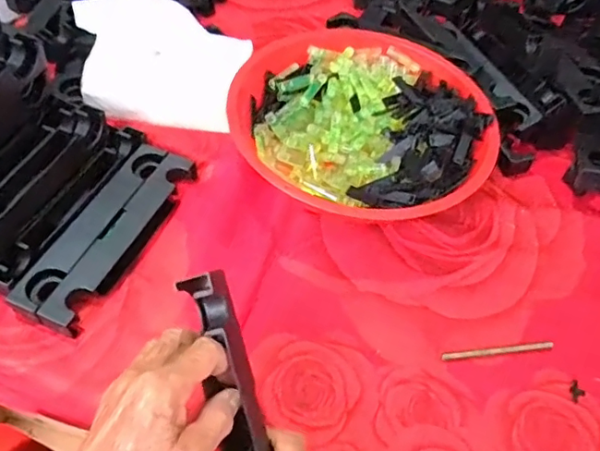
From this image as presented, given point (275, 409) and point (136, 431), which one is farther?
point (275, 409)

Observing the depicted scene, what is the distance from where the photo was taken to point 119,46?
21.01 inches

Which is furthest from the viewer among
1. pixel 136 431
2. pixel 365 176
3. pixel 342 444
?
pixel 365 176

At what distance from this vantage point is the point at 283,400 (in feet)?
1.398

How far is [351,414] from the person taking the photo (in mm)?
423

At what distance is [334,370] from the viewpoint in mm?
440

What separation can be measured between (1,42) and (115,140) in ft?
0.415

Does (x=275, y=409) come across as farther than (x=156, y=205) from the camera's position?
No

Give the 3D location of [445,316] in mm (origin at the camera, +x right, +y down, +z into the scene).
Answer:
(127, 79, 478)

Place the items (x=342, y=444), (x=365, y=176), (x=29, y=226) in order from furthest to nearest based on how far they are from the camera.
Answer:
1. (x=365, y=176)
2. (x=29, y=226)
3. (x=342, y=444)

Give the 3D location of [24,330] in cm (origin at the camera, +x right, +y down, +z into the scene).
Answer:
(-22.1, 8.4, 44.1)

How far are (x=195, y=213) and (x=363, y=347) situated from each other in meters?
0.200

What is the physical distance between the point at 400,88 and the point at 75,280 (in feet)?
1.167

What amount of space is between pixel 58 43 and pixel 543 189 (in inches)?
21.32

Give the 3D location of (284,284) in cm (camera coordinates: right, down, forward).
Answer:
(-1.3, 5.2, 48.3)

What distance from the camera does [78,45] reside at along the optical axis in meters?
0.613

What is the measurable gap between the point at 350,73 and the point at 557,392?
0.356m

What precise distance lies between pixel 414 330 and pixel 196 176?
0.831 ft

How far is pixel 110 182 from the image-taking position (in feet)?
1.680

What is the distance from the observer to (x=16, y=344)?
43.3 centimetres

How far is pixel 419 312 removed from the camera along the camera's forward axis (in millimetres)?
474

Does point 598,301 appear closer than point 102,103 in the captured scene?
Yes

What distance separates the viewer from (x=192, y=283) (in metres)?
0.339
